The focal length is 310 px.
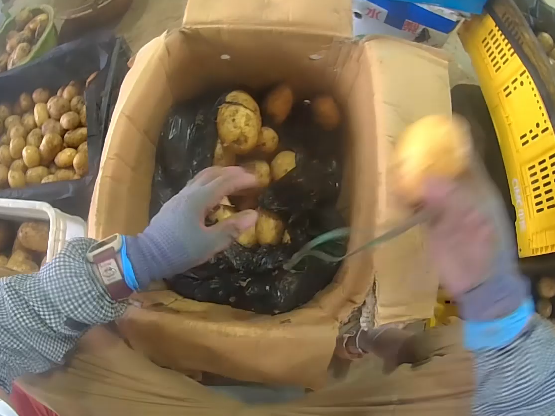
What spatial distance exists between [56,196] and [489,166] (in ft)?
2.963

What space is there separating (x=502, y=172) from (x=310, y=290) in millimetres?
496

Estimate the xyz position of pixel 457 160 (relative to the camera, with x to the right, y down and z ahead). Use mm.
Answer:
(143, -36, 211)

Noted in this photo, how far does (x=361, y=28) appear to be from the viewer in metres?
0.590

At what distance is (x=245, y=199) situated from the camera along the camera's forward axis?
667mm

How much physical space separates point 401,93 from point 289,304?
38.1 cm

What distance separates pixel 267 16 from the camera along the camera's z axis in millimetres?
421

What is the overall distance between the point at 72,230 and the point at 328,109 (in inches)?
21.72

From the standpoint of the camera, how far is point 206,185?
30.2cm

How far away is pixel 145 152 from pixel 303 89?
37.3 centimetres

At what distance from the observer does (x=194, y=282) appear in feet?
1.795

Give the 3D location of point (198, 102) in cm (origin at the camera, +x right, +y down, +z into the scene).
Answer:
(-15.3, -20.9, 56.6)

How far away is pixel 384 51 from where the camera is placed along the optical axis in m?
0.415

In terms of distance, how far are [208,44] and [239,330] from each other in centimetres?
45.5

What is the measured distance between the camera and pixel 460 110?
600mm

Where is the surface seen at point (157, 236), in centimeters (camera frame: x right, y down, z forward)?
(-11.1, 2.7, 27.0)

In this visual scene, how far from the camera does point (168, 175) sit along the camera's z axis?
1.735 ft

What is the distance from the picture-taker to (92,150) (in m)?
0.483
